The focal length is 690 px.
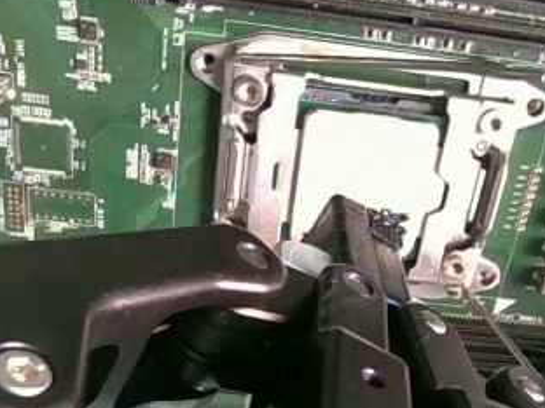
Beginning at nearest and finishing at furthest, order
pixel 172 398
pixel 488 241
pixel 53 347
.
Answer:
pixel 53 347 → pixel 172 398 → pixel 488 241

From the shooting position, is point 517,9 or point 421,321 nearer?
point 421,321

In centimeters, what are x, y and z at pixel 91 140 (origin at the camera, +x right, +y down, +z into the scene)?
(-5.2, -1.8, 20.6)

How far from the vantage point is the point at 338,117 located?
0.637ft

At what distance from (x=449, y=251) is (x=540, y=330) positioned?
48mm

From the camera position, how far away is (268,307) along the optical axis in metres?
0.110

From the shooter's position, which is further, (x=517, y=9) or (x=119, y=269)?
(x=517, y=9)

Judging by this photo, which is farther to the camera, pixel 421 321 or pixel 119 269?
pixel 421 321

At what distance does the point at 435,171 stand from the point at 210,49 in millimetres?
72

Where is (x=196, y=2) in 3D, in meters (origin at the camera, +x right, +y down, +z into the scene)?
(-0.020, -0.053, 0.190)

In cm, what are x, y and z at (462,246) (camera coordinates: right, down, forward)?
(5.9, 1.3, 21.2)

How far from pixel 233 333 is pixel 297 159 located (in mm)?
98

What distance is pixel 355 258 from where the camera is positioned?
139 millimetres

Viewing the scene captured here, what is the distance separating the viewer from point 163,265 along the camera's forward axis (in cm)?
10.0

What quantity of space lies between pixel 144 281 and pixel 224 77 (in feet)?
0.365

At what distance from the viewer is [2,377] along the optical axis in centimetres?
6.9

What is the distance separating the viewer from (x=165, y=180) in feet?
0.689

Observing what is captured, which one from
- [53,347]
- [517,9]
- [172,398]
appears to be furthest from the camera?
[517,9]

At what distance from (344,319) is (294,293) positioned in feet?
0.036

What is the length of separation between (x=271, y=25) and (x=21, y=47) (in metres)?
0.068

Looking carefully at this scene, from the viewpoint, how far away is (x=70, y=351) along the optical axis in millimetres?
77

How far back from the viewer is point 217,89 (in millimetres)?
198

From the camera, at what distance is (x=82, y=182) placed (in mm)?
211
